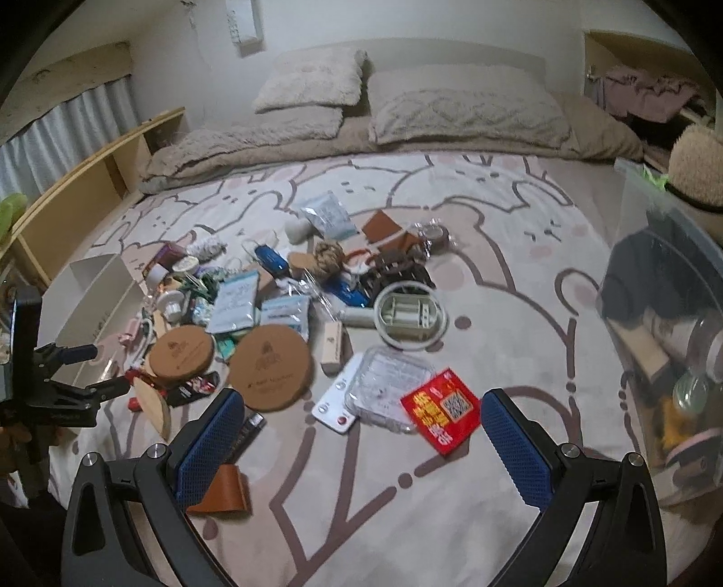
Operator: Need to know how much deeper pixel (x=345, y=254) is than pixel (x=427, y=451). I need it in millimetres. Just the number.
Robot: 208
Operator: How far into the scene is pixel (x=323, y=426), counting from the camera in millimetres? Just the number.
Robot: 247
Operator: Is it the case that pixel (x=299, y=357) lies farther from the camera than pixel (x=237, y=491)? True or false?
Robot: True
Operator: If I'm looking through this camera, how far away is pixel (x=331, y=335) in millimetres? Just the number.
Robot: 297
Operator: Checking: how far is pixel (x=565, y=151) from my camera right now in millimetres? Just the number.
Robot: 606
